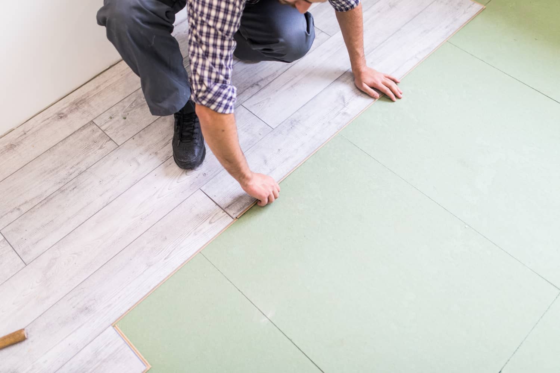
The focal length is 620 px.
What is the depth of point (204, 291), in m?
1.773
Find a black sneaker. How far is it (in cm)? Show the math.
Pixel: (188, 138)
Endpoints: (189, 100), (190, 169)
Size in the image = sqrt((190 - 189)**2 + (169 - 100)**2) = 69 px
Physical size ~ 22.0 cm
Depth = focal length * physical size / size in the image = 620 * 22.0 / 69 = 197.7 cm
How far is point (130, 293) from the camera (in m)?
1.777
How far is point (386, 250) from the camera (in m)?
1.812
